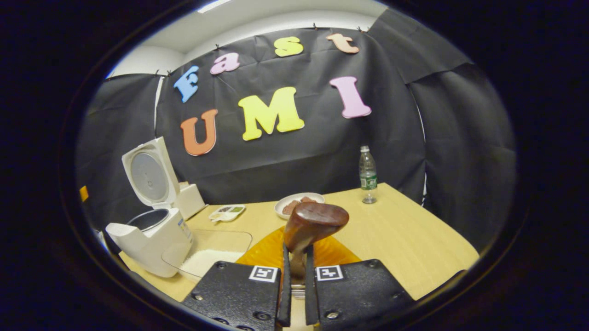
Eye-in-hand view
- pixel (400,228) depth from viewpoint: 30 cm
- pixel (249,185) depth value: 82 cm
- depth to pixel (399,81): 61 cm
- pixel (367,70) observed depth: 64 cm
